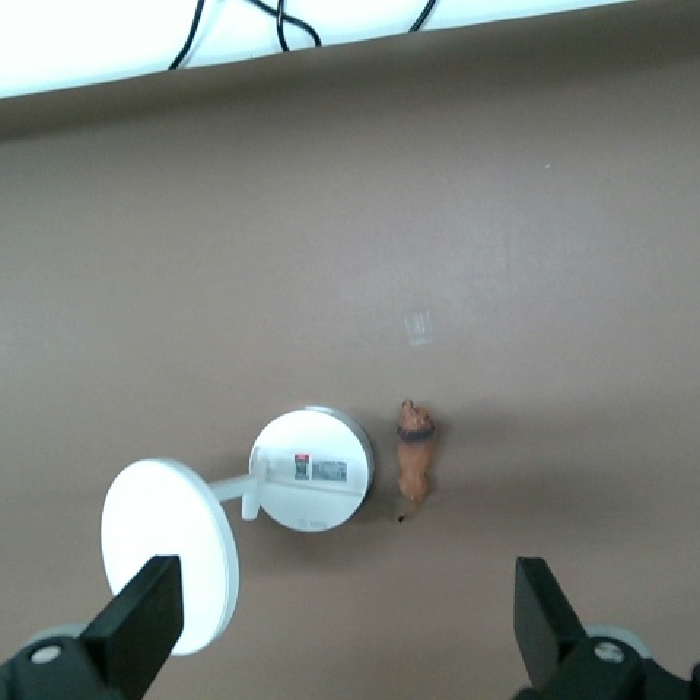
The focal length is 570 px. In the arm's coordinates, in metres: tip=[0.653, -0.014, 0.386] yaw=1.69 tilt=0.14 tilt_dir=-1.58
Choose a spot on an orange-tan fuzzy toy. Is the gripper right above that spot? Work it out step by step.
Orange-tan fuzzy toy: pixel (416, 426)
Going straight down, the gripper lands at: (432, 390)
Offset right in the picture ≈ -0.010 m
Offset up in the picture ≈ -0.021 m
Picture right, in the arm's axes = (cos(yaw), sin(yaw)) = (cos(1.69), sin(1.69)) = (-0.119, 0.993)
Picture up, in the arm's axes = (-sin(yaw), cos(yaw)) = (-0.993, -0.119)
Move = offset right * picture right + offset up * picture up = -0.010 * (-0.119, 0.993) + (-0.021) * (-0.993, -0.119) = (0.022, -0.007) m
Goal = tip + move = (0.653, -0.014) + (0.022, -0.007) = (0.675, -0.021) m
Length of the move = sqrt(0.022^2 + (-0.007)^2) = 0.023 m
Lined up (within 0.02 m)? 0.023 >= 0.02, so no
